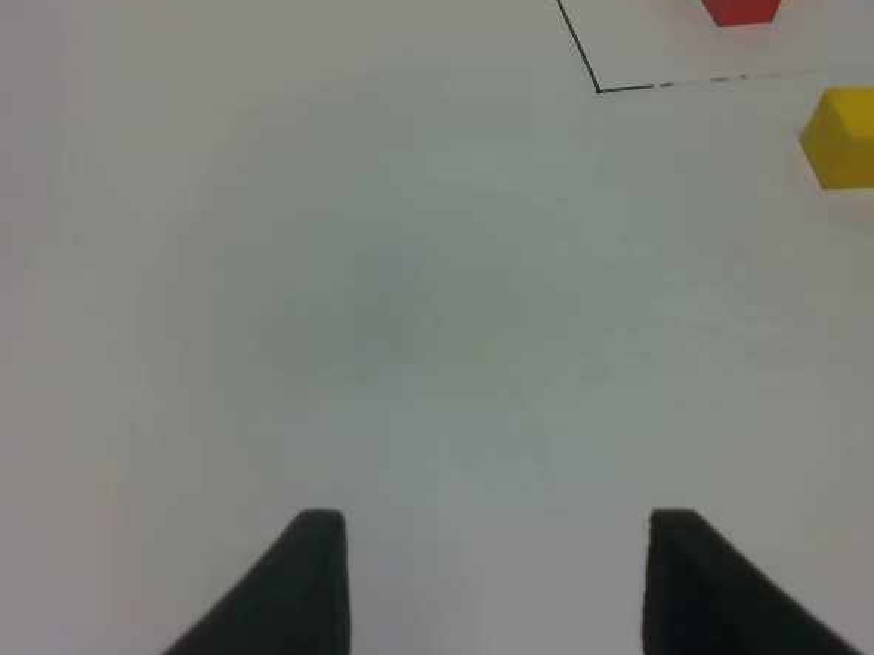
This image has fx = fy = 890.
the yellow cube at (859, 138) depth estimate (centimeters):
47
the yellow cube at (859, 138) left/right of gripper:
right
